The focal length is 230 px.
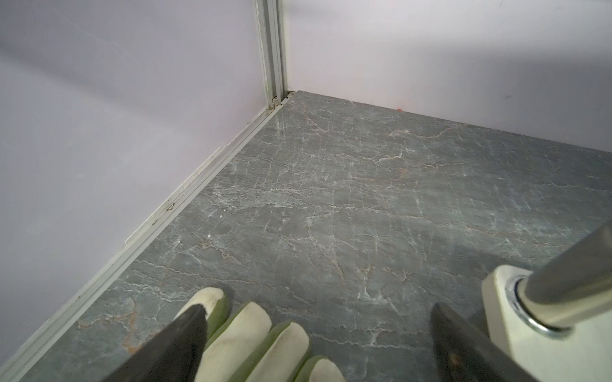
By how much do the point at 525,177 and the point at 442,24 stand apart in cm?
23.0

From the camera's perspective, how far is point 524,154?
314mm

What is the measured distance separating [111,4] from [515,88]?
51.2 centimetres

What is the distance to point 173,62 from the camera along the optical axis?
0.28 metres

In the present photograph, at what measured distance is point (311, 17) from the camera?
1.262 feet

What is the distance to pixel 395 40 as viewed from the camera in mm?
358

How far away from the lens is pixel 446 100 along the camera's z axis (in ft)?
1.25

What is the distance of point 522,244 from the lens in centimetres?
22.0

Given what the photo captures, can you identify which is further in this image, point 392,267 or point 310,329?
point 392,267

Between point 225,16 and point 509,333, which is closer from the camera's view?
point 509,333

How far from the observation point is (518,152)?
317 mm

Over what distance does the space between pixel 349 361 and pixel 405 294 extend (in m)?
0.07

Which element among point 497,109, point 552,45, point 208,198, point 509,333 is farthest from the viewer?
point 497,109

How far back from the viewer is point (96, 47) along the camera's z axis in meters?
0.21

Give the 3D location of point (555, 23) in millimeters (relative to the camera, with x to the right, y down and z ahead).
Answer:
(322, -203, 280)

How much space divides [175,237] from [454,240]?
27.9cm

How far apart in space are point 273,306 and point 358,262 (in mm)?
83

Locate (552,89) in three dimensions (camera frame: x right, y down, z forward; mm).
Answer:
(362, -139, 319)

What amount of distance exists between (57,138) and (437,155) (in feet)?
1.35

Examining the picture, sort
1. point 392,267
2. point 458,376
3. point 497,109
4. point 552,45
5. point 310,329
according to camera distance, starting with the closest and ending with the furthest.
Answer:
point 458,376 → point 310,329 → point 392,267 → point 552,45 → point 497,109

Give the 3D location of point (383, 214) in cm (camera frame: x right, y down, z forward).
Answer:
(8.5, 2.4, 24.8)

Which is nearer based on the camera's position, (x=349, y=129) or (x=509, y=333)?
(x=509, y=333)

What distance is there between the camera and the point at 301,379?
0.14 m
